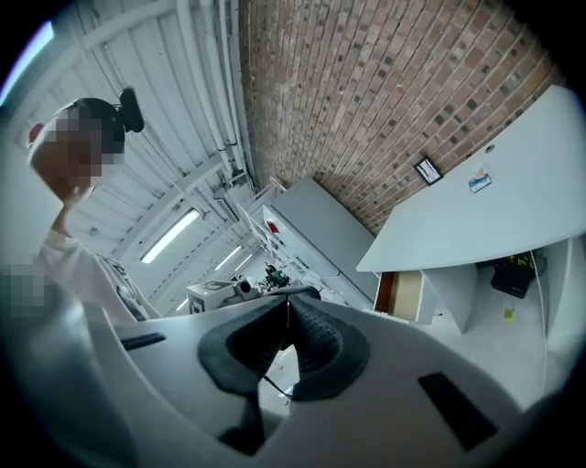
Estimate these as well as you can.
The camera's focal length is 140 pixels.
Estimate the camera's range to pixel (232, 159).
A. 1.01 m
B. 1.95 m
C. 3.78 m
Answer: B. 1.95 m
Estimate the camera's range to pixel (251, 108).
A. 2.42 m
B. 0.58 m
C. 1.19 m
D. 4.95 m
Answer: C. 1.19 m
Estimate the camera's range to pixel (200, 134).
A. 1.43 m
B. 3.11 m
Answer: A. 1.43 m
